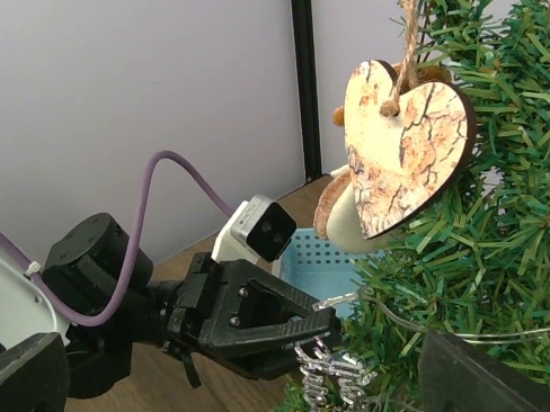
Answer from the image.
Prompt: how far till the fingertips are even with the tree
I need it in cm.
Response: 7.0

Prompt: side-to-side offset of the tree from fingertips
I need it in cm.
Response: 9.7 right

Prompt: Left or right: where is the wooden heart relative to the jaws?
Response: right

Prompt: Still short of the wooden heart after the jaws advance 20 cm straight ahead? True or false?
Response: False.

Prompt: In the tool frame, what's the up-or-down component of the offset to the wooden heart from the tool axis, in cm?
Response: 1.3 up

